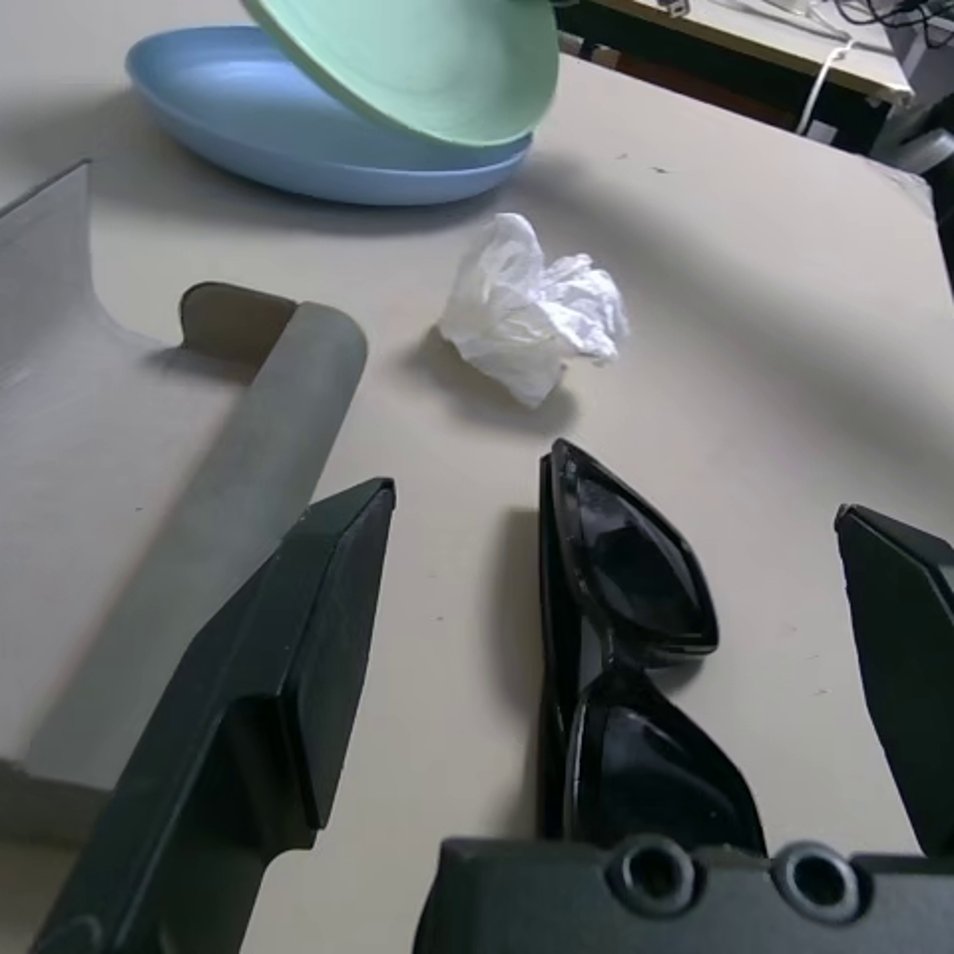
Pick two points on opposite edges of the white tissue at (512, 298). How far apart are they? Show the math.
Actual span ~ 5.9 cm
Edge pixels: (463, 261), (600, 364)
Apparent span = sqrt((600 - 463)**2 + (364 - 261)**2) = 171 px
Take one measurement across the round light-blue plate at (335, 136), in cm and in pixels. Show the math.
Actual span ~ 16.7 cm
Edge pixels: (130, 54), (476, 193)
Apparent span = sqrt((476 - 130)**2 + (193 - 54)**2) = 373 px
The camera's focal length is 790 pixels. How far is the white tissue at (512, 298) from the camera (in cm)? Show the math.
Depth = focal length * actual span / apparent span = 790 * 5.9 / 171 = 27.3 cm
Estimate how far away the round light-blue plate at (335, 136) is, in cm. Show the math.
Depth = focal length * actual span / apparent span = 790 * 16.7 / 373 = 35.4 cm
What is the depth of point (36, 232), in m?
0.194
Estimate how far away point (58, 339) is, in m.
0.225
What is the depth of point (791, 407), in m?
0.322
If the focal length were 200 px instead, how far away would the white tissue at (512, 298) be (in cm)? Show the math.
Depth = focal length * actual span / apparent span = 200 * 5.9 / 171 = 6.9 cm
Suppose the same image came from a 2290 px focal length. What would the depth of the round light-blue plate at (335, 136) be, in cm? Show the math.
Depth = focal length * actual span / apparent span = 2290 * 16.7 / 373 = 102.5 cm
